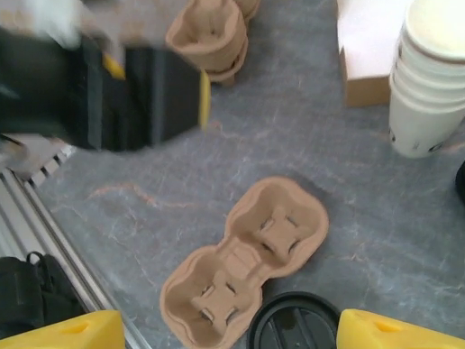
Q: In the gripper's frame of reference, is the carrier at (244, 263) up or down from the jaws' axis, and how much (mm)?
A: down by 166 mm
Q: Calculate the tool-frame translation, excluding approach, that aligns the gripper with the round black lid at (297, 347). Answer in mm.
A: right by 55 mm and down by 165 mm
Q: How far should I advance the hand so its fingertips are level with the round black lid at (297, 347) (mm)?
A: 133 mm
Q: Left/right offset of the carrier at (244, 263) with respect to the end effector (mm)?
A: right by 16 mm
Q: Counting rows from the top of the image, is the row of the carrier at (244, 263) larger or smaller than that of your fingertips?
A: smaller
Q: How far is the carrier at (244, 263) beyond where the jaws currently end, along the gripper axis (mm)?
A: 244 mm
